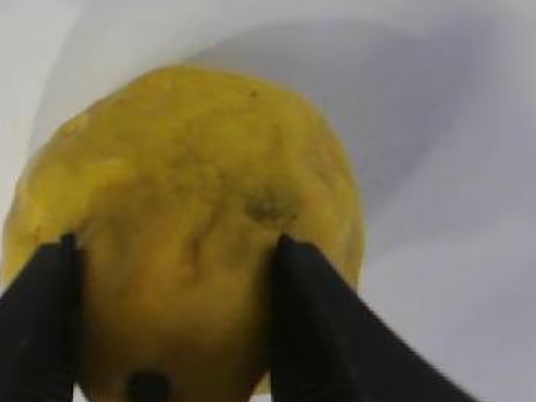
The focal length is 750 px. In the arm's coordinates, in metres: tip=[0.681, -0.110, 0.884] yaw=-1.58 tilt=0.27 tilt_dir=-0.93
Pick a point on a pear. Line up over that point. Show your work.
Pear: at (185, 233)
Going straight down, the gripper lands at: (173, 293)
Error right in the image ≈ 0.001 m
Error up in the image ≈ 0.011 m
Image right, in the arm's axes = (cos(yaw), sin(yaw)) = (cos(-1.58), sin(-1.58)) = (-0.009, -1.000)
Image up, in the arm's axes = (-sin(yaw), cos(yaw)) = (1.000, -0.009)
Move = error right · image right + error up · image up = 0.001 · (-0.009, -1.000) + 0.011 · (1.000, -0.009) = (0.011, -0.001) m
New position = tip + move = (0.681, -0.110) + (0.011, -0.001) = (0.692, -0.111) m
Length of the move = √(0.011² + (-0.001)²) = 0.011 m
Lined up before the move (within 0.02 m)? 0.011 < 0.02, so yes
